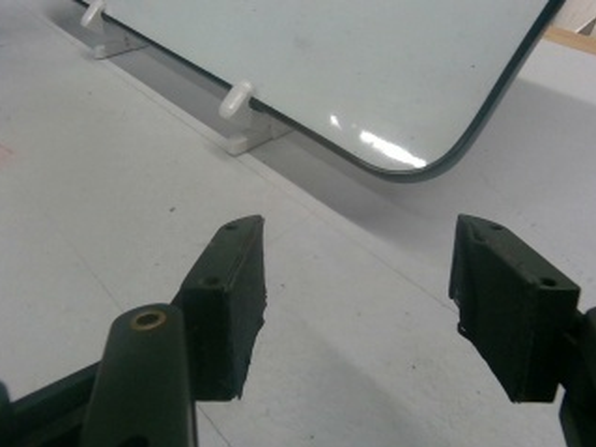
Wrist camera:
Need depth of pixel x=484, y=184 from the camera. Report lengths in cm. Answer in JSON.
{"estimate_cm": 21.3}

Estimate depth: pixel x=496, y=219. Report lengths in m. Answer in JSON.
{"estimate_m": 0.194}

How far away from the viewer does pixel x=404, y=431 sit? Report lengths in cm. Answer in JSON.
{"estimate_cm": 13.0}

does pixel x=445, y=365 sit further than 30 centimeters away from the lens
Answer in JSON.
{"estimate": false}

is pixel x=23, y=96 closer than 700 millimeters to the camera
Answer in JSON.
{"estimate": true}

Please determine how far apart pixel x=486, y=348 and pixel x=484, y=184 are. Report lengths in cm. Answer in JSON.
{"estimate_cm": 15.2}

